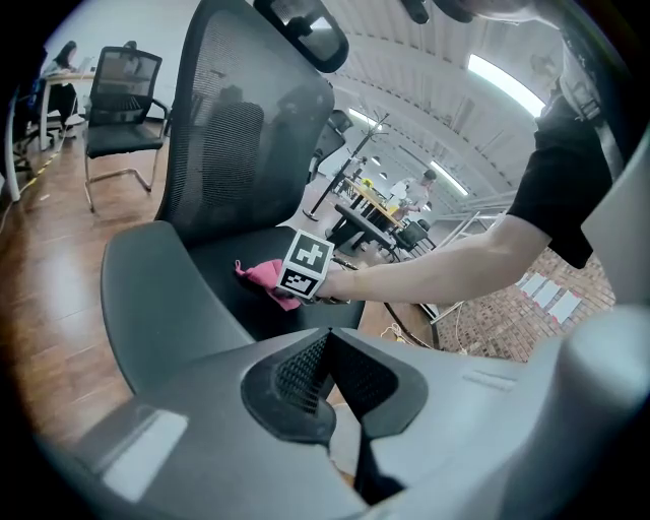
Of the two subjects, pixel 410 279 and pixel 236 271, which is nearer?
pixel 410 279

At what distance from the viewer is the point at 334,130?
44.18 inches

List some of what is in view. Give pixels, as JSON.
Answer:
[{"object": "mesh backrest", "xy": [243, 111]}]

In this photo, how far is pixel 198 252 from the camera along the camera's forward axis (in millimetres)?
294

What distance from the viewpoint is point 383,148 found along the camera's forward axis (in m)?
3.939

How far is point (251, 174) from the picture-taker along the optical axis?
0.992ft

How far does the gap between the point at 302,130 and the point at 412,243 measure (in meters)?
3.067

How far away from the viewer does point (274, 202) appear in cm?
42.3

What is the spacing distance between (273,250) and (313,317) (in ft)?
0.742

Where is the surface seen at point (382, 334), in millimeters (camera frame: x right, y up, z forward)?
(476, -655, 1191)

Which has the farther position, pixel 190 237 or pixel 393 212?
pixel 393 212

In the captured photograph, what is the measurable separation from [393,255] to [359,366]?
3.214m

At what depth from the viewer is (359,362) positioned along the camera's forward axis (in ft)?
0.251

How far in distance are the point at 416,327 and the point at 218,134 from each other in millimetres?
2197

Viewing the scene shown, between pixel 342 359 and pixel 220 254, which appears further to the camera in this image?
pixel 220 254

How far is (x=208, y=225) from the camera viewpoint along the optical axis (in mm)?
292

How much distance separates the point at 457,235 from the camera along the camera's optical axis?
7.489 feet

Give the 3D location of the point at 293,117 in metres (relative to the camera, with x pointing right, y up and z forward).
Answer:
(-0.082, 0.347, 0.295)
